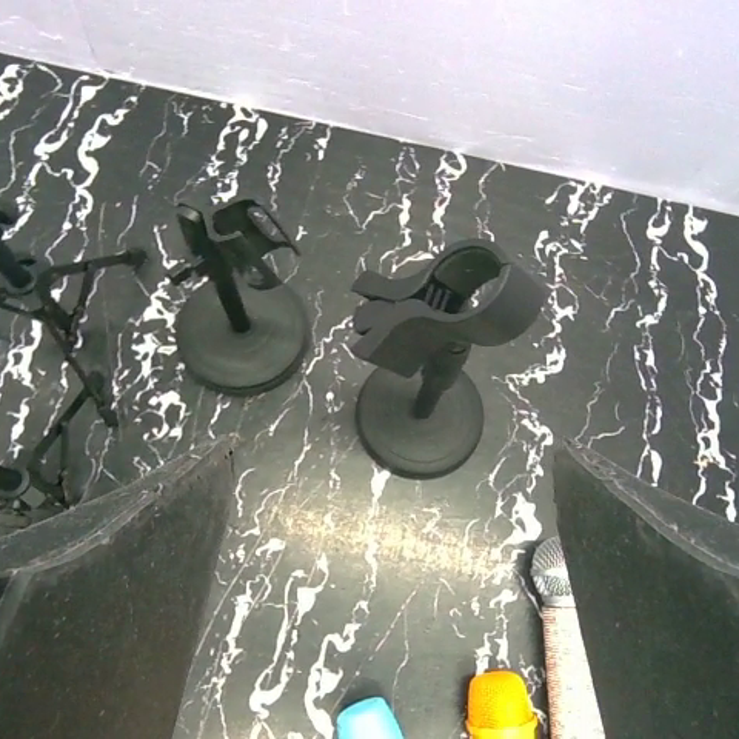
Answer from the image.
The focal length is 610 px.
Distance the end effector must still advance to draw level with the glittery silver microphone seen at x=571, y=708? I need it in mm. Answer: 15
how much left or right till im lined up with the orange microphone seen at x=499, y=707
I need it in mm. Answer: right by 73
tcp to the orange microphone seen at x=499, y=707 along the approach axis, how far
I need it in mm. Answer: 14
How far do the fingertips need to slide left or right to match up with the glittery silver microphone seen at x=571, y=708? I need it in mm. Answer: right by 126
